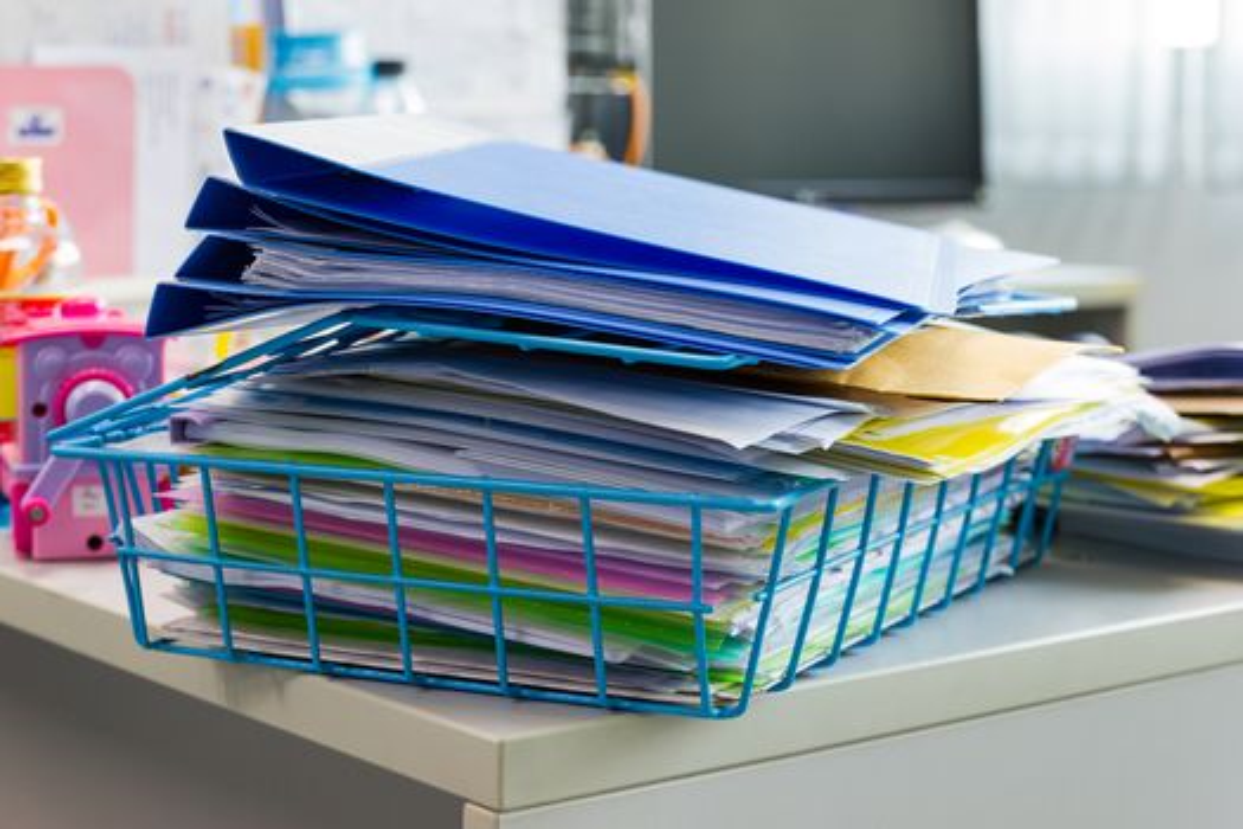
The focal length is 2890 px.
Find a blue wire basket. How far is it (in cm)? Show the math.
Location: (510, 612)
Endpoints: (119, 541), (1035, 562)
Span in the image = sqrt((1035 - 119)**2 + (562 - 541)**2) = 916 px
Physical span ~ 35.8 cm
Distance = focal length * physical span / span in the image = 2890 * 35.8 / 916 = 112.9 cm
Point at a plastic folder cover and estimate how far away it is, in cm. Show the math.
Location: (602, 209)
Endpoints: (226, 138), (1035, 266)
Span in the image = sqrt((1035 - 226)**2 + (266 - 138)**2) = 819 px
Physical span ~ 32.1 cm
Distance = focal length * physical span / span in the image = 2890 * 32.1 / 819 = 113.3 cm
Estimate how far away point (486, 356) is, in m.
1.138
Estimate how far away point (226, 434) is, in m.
1.152
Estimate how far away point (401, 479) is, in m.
1.098
